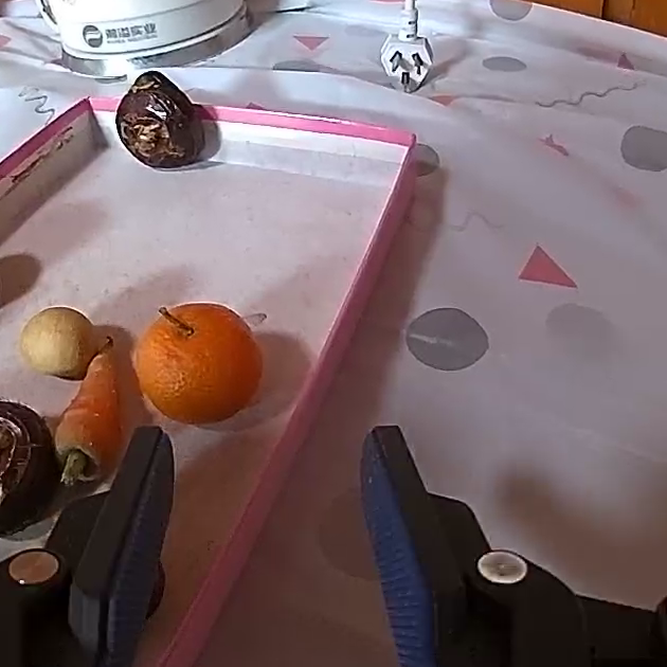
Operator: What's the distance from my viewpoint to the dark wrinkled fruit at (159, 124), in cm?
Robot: Maybe 30.4 cm.
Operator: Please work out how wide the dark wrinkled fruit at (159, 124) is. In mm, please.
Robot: Around 49 mm, I'd say.
